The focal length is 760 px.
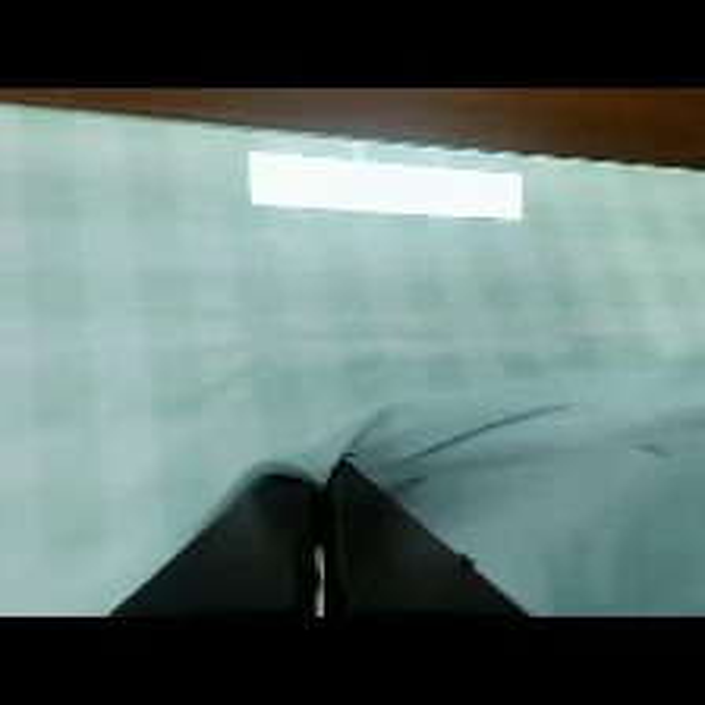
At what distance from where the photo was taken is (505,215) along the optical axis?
725mm

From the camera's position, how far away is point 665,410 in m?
0.679

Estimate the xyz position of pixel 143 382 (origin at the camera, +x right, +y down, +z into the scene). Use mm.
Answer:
(-131, 12, 536)

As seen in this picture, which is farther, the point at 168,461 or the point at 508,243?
the point at 508,243

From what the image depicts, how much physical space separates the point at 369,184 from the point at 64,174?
0.262m

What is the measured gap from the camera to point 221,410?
0.551m

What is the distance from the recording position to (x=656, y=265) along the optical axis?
0.772m

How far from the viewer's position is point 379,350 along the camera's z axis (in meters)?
0.621

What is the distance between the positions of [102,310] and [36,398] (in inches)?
3.19

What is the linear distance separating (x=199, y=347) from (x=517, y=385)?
275 millimetres

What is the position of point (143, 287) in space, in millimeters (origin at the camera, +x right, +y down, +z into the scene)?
(-138, -57, 564)

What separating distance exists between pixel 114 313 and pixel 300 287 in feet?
0.494

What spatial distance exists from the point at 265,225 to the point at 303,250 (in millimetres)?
37

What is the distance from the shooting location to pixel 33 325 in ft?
1.721

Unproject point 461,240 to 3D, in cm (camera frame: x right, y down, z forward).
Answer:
(12.2, -11.4, 69.4)

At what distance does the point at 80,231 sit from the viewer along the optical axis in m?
0.563

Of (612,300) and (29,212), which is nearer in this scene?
(29,212)

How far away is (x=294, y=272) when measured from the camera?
0.619 metres

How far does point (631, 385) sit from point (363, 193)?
0.299 m

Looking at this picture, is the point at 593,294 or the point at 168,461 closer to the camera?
the point at 168,461

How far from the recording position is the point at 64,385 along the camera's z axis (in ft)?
1.690
